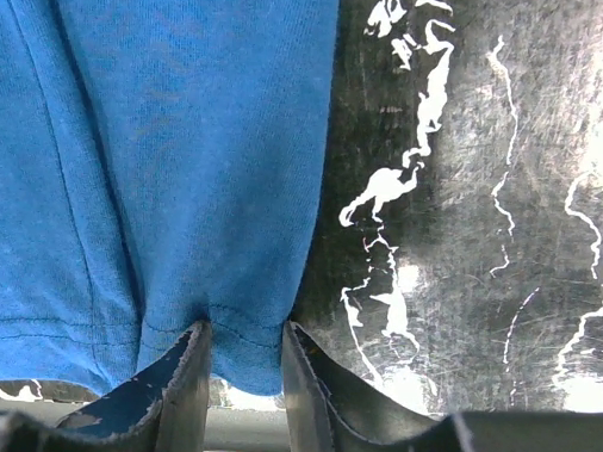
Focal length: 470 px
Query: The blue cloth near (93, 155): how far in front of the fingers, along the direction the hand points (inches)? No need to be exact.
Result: 1 in.
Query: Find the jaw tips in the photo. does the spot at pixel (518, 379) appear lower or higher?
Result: Lower.
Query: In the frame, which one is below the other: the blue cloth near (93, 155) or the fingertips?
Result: The fingertips.
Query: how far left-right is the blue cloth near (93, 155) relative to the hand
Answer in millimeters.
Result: 41 mm left.
